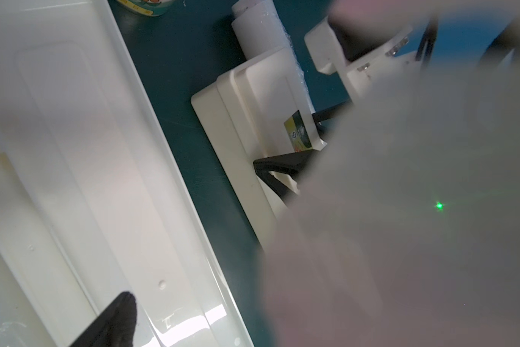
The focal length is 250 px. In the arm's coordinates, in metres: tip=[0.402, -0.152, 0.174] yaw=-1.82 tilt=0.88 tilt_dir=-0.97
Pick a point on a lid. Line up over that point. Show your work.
Lid: pixel (16, 77)
Where the gripper would land: (147, 248)
Offset right in the picture ≈ -0.073 m
Offset up in the picture ≈ 0.089 m
Picture right, in the arm's axes = (cos(yaw), sin(yaw)) = (cos(-1.82), sin(-1.82)) = (-0.247, -0.969)
Picture up, in the arm's axes = (-sin(yaw), cos(yaw)) = (0.969, -0.247)
Move = offset right × picture right + offset up × picture up = -0.073 × (-0.247, -0.969) + 0.089 × (0.969, -0.247) = (0.104, 0.049) m
Goal = tip + move = (0.402, -0.152) + (0.104, 0.049) = (0.506, -0.103) m
Distance to move = √(0.104² + 0.049²) = 0.115 m
Lined up already (within 0.02 m)? 0.115 ≥ 0.02, so no
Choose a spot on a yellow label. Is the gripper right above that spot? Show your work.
Yellow label: pixel (122, 0)
Where the gripper would land: (147, 248)
Offset right in the picture ≈ -0.012 m
Offset up in the picture ≈ 0.190 m
Picture right, in the arm's axes = (cos(yaw), sin(yaw)) = (cos(-1.82), sin(-1.82)) = (-0.247, -0.969)
Picture up, in the arm's axes = (-sin(yaw), cos(yaw)) = (0.969, -0.247)
Move = offset right × picture right + offset up × picture up = -0.012 × (-0.247, -0.969) + 0.190 × (0.969, -0.247) = (0.187, -0.035) m
Goal = tip + move = (0.402, -0.152) + (0.187, -0.035) = (0.589, -0.187) m
Distance to move = √(0.187² + (-0.035)²) = 0.190 m
Lined up (within 0.02 m)? 0.190 ≥ 0.02, so no
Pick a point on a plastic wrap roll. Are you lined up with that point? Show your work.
Plastic wrap roll: pixel (259, 28)
Where the gripper would land: (147, 248)
Offset right in the picture ≈ 0.120 m
Offset up in the picture ≈ 0.198 m
Picture right, in the arm's axes = (cos(yaw), sin(yaw)) = (cos(-1.82), sin(-1.82)) = (-0.247, -0.969)
Picture up, in the arm's axes = (-sin(yaw), cos(yaw)) = (0.969, -0.247)
Move = offset right × picture right + offset up × picture up = 0.120 × (-0.247, -0.969) + 0.198 × (0.969, -0.247) = (0.162, -0.165) m
Goal = tip + move = (0.402, -0.152) + (0.162, -0.165) = (0.564, -0.317) m
Distance to move = √(0.162² + (-0.165)²) = 0.231 m
Lined up (within 0.02 m)? 0.231 ≥ 0.02, so no
